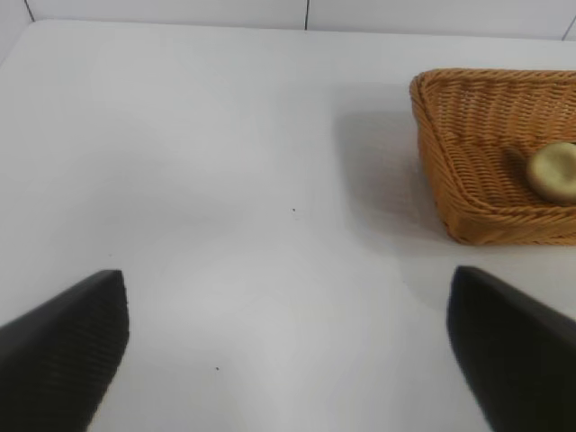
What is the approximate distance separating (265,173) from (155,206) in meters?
0.116

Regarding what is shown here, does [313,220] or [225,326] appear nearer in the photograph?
[225,326]

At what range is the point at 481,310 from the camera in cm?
10.6

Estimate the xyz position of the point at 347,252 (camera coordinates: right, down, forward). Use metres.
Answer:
(0.050, 0.045, 0.430)

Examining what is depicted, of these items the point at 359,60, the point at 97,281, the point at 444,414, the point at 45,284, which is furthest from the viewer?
the point at 359,60

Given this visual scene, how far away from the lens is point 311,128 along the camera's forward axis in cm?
54.1

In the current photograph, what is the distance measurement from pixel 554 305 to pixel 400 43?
41.9 centimetres

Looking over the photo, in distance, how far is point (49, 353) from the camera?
8.7 cm

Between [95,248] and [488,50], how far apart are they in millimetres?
590

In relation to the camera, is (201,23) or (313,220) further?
(201,23)

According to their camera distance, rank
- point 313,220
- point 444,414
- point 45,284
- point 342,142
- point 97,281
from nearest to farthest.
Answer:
1. point 97,281
2. point 444,414
3. point 45,284
4. point 313,220
5. point 342,142

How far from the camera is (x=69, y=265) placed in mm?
400

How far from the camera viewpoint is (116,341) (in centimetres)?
11.7

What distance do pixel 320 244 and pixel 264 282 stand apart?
67 millimetres

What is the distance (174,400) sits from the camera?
0.333m

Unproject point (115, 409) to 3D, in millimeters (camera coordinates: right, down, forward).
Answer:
(-124, 143, 327)

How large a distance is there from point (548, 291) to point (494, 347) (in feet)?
1.206

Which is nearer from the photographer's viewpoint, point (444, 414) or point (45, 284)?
point (444, 414)

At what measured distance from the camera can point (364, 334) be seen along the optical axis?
0.377 meters

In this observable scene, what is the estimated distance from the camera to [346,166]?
19.84 inches

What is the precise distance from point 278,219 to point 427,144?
0.160 m

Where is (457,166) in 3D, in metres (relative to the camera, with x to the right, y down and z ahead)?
(0.177, -0.041, 0.506)

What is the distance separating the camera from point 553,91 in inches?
20.06
